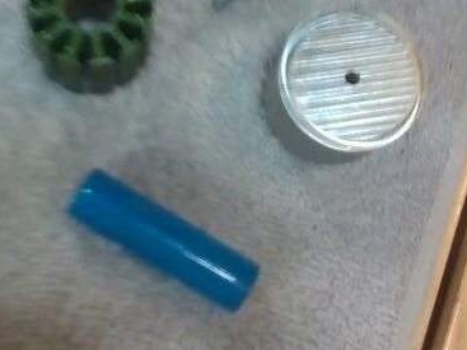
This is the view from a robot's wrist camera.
Suppose the image is a map with north at the bottom. Is the silver disc north of the blue cylinder at pixel [163, 241]?
A: no B: yes

A: no

If the wrist turned the camera away from the silver disc, would it be turning left or right?
A: right B: left

B: left

If objects were handed over in order from the top of the image to the bottom, which of the blue cylinder at pixel [163, 241] or the silver disc would be handed over first?
A: the silver disc B: the blue cylinder

A: the silver disc

If someone named the wrong side of the silver disc for the blue cylinder at pixel [163, 241] from the camera's view, which side would a correction say: right or left?
A: right B: left

B: left

